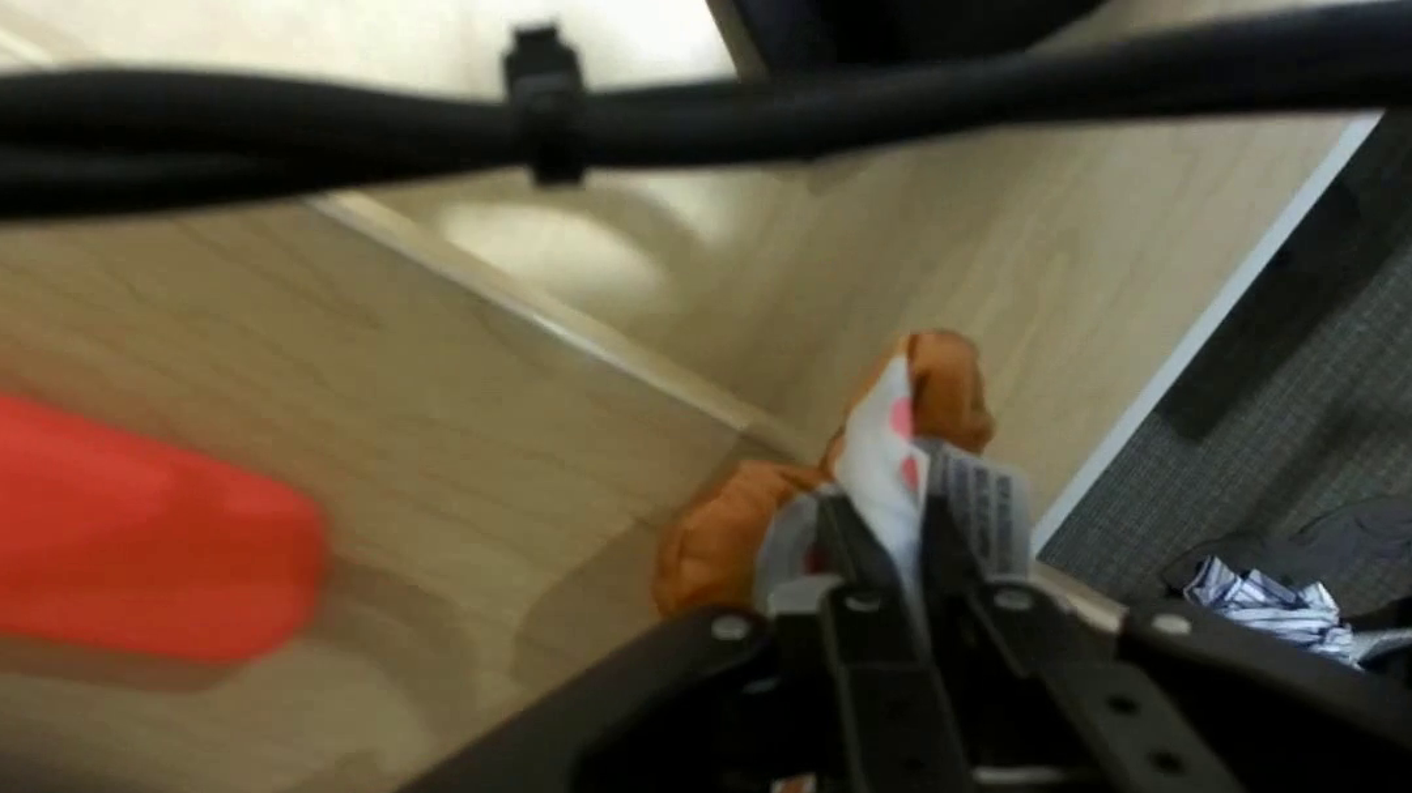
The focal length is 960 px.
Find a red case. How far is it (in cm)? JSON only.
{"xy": [97, 517], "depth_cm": 15.6}
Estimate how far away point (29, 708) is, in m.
0.183
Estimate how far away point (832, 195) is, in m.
0.253
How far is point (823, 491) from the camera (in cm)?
16.7
